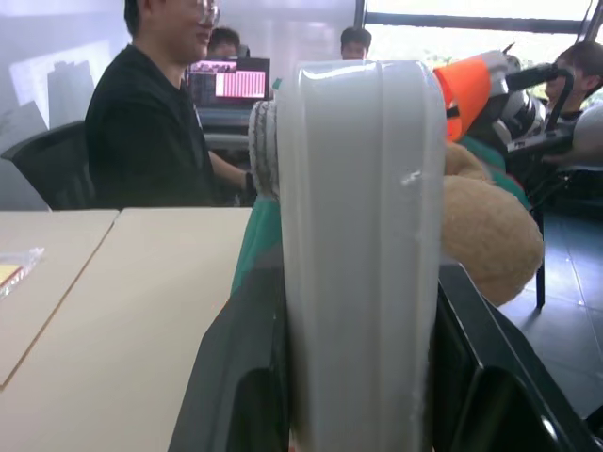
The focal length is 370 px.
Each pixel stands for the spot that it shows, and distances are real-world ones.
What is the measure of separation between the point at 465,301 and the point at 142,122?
870 millimetres

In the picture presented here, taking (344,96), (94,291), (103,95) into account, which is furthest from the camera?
(103,95)

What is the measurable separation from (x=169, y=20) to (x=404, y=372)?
38.63 inches

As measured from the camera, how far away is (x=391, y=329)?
0.062m

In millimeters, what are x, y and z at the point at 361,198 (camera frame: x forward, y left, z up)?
(61, -10, 5)

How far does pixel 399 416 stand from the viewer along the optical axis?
0.215 feet

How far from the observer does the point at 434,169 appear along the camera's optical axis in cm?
6.1

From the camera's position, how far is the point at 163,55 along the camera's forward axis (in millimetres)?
869

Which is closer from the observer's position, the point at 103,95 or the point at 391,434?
the point at 391,434

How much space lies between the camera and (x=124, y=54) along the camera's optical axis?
0.839 m

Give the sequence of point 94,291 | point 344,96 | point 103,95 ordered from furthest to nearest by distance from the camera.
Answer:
point 103,95
point 94,291
point 344,96

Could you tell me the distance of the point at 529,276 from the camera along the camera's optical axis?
16.5cm

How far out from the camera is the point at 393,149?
6.0 centimetres

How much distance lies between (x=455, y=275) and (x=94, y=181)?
0.918 m

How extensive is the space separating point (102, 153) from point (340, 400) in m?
0.890

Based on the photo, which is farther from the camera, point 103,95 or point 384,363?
point 103,95

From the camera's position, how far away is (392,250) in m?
0.061

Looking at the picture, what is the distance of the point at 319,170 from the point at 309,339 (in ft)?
0.095

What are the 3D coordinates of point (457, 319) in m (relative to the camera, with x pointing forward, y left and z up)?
(0.061, -0.026, -0.015)

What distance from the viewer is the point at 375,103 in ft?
0.198

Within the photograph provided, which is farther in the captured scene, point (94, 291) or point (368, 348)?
point (94, 291)

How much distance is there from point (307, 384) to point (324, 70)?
0.181ft

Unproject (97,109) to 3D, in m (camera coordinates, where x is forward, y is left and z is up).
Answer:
(0.806, 0.445, 0.261)
